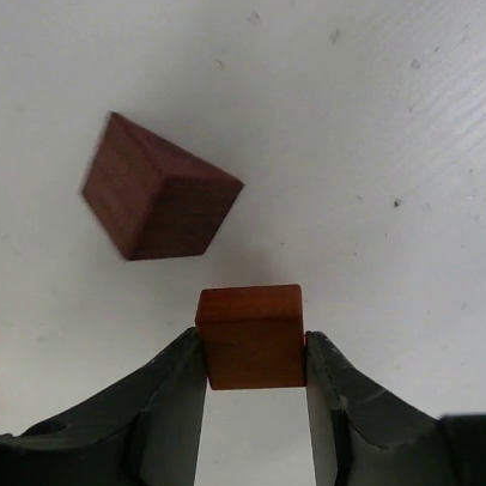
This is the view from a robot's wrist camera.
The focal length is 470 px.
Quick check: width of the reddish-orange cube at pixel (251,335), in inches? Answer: roughly 1.1 inches
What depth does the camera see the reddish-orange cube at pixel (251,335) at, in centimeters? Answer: roughly 13.1 centimeters
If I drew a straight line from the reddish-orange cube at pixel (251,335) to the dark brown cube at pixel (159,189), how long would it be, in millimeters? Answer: roughly 46 millimeters
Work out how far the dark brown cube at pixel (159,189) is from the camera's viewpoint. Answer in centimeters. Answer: roughly 11.7 centimeters
